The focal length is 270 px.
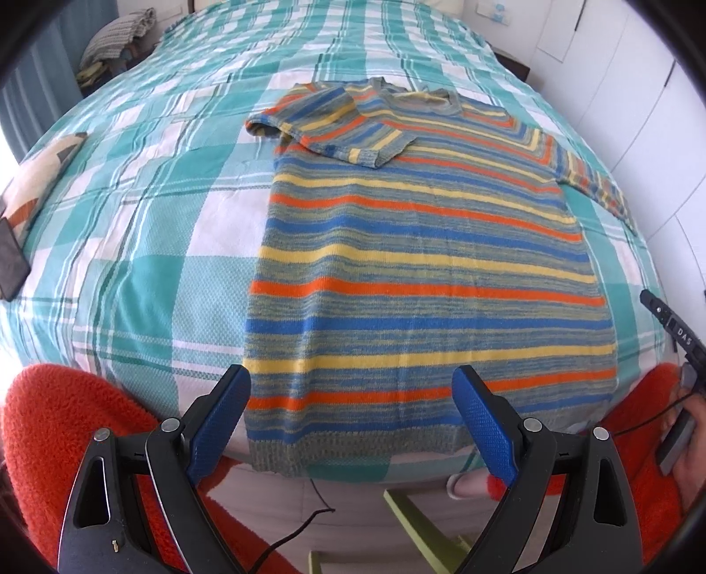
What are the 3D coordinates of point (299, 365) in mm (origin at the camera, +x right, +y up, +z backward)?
(-33, -48, -174)

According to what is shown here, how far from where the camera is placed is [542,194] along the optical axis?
0.898ft

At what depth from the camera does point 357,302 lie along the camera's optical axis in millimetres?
191

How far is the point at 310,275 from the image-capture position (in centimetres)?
19.7

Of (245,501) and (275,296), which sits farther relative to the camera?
(245,501)

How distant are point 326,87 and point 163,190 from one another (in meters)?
0.300

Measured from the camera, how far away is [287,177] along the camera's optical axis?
232 mm

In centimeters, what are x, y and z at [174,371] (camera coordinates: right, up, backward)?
(-13.8, -6.2, -17.6)

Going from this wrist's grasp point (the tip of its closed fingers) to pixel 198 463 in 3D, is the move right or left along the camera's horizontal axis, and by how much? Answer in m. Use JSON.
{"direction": "left", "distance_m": 0.043}

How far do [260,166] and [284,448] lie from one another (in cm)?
26.6

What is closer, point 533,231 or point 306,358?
point 306,358

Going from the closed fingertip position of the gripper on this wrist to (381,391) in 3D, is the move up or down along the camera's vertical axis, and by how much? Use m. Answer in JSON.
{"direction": "down", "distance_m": 0.032}

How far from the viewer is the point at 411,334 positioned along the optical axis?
185mm

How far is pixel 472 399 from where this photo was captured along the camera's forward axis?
87 millimetres

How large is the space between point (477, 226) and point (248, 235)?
0.206m

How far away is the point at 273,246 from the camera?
0.659 feet

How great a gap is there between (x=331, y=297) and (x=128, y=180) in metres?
0.321

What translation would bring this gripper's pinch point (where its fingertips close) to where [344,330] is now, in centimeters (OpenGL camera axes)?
(-0.3, 0.9, -5.3)

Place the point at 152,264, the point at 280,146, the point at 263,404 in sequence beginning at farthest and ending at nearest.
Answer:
1. the point at 280,146
2. the point at 152,264
3. the point at 263,404

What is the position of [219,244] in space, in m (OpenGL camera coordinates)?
(-0.110, 0.040, -0.209)

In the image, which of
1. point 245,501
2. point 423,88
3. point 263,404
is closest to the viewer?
point 263,404

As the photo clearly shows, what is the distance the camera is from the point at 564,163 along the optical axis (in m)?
0.324

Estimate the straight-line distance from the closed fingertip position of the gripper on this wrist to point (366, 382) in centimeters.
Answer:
5.3

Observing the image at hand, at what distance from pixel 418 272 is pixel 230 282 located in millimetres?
145

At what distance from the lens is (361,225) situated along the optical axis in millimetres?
216

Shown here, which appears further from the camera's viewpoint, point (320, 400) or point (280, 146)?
point (280, 146)

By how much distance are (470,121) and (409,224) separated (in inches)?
10.92
